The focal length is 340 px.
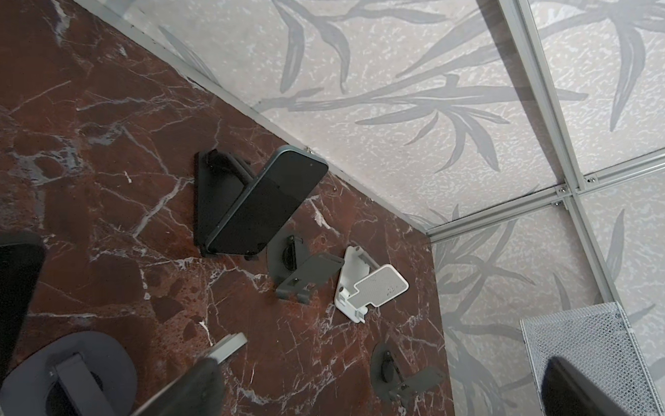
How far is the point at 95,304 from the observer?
0.330 metres

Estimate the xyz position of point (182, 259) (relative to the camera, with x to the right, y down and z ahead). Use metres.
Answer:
(-0.156, 0.050, 0.396)

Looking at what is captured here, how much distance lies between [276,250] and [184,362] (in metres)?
0.168

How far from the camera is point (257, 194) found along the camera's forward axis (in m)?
0.366

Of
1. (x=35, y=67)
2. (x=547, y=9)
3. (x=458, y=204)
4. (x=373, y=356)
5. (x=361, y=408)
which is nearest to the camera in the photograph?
(x=35, y=67)

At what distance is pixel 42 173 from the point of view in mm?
329

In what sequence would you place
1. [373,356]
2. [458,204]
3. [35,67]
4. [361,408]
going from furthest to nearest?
[458,204]
[373,356]
[361,408]
[35,67]

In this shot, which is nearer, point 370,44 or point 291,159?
point 291,159

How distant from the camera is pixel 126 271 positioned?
35.5 centimetres

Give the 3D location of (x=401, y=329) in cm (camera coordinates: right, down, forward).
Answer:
(13.8, 22.2, 67.6)

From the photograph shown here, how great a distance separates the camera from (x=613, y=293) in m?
0.627

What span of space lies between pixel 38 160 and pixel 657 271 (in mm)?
950

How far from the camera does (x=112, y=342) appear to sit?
33.1 cm

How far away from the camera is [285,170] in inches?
14.12

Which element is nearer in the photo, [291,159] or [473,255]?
[291,159]

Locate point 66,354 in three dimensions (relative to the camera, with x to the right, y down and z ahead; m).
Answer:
(-0.202, 0.104, 0.307)

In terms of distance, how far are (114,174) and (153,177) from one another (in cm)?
3.6

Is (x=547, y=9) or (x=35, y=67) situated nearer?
(x=35, y=67)

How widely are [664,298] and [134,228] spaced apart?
0.874m

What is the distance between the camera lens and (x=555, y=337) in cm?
63.0

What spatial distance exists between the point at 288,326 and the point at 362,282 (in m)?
0.127

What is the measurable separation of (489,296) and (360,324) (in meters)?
0.414

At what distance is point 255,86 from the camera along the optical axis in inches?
20.99
